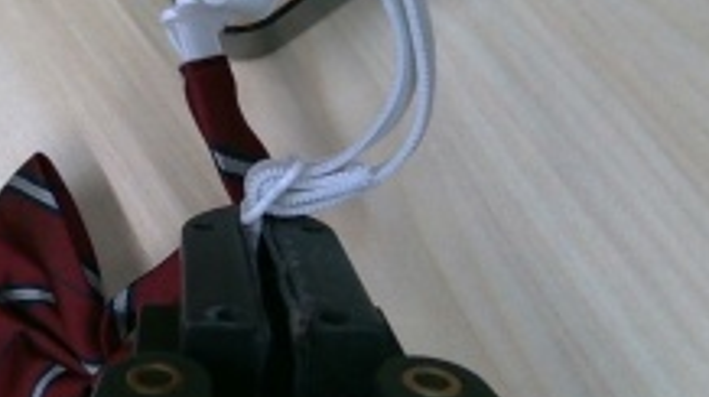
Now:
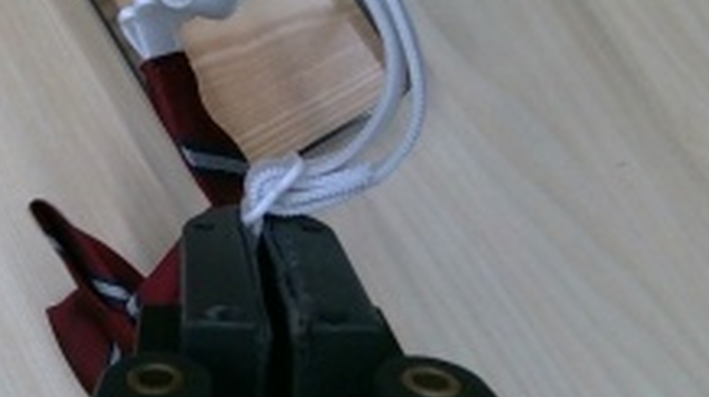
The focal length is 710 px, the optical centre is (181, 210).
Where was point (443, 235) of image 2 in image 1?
[562, 94]
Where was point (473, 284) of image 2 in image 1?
[609, 161]
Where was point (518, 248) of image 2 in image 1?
[679, 104]
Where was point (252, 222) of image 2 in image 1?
on the gripper
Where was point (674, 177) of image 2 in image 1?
out of view
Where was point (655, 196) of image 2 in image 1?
out of view
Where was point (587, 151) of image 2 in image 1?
out of view
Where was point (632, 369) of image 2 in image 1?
out of view
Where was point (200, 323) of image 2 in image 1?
on the gripper
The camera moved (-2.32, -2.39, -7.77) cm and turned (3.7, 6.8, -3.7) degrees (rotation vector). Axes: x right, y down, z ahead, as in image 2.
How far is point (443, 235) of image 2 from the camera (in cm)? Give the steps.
In image 1: (562, 94)
Lens distortion: small
Without the rotation = (562, 94) rotated by (-3.7, -6.8, 3.7) degrees = (462, 166)
Disparity in y = 166 - 235 = -69 px
Pixels from centre = 166 - 210 = -44 px
Depth = (focal length * move down - pixels from centre * move ahead) / disparity = (710 * (-2.39) - (-44) * (-7.77)) / (-69) = (-1696.9 - 341.88) / (-69) = -2038.78 / (-69) = 29.5 cm
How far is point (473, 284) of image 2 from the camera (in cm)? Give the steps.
In image 1: (609, 161)
Lens distortion: small
Without the rotation = (609, 161) rotated by (-3.7, -6.8, 3.7) degrees = (502, 232)
Disparity in y = 232 - 284 = -52 px
Pixels from centre = 232 - 210 = 22 px
Depth = (focal length * move down - pixels from centre * move ahead) / disparity = (710 * (-2.39) - 22 * (-7.77)) / (-52) = (-1696.9 - (-170.94)) / (-52) = -1525.96 / (-52) = 29.3 cm
